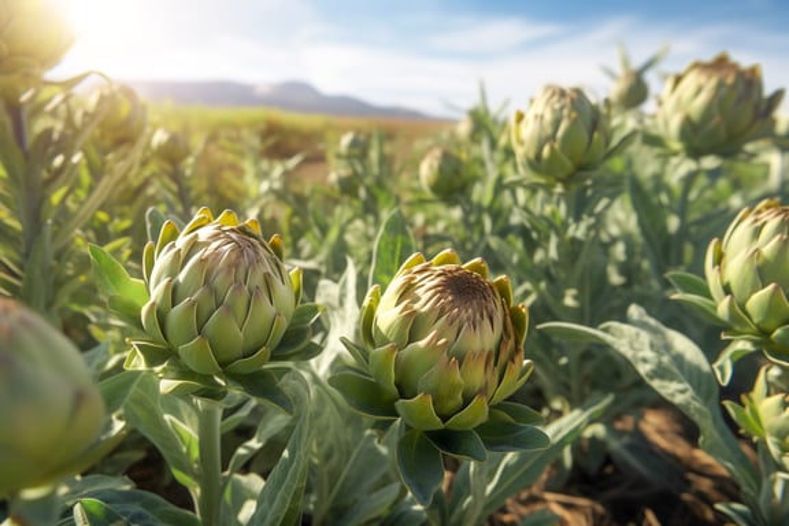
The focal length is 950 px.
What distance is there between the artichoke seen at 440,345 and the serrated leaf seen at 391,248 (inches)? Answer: Somewhere around 5.4 in.
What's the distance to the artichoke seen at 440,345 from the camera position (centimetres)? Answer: Roughly 51.7 cm.
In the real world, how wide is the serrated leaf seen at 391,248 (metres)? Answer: Just about 0.024 m.
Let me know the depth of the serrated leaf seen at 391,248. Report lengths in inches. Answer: Roughly 25.2 in from the viewpoint.
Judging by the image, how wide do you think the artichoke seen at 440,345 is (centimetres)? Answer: Probably around 8.9 cm.
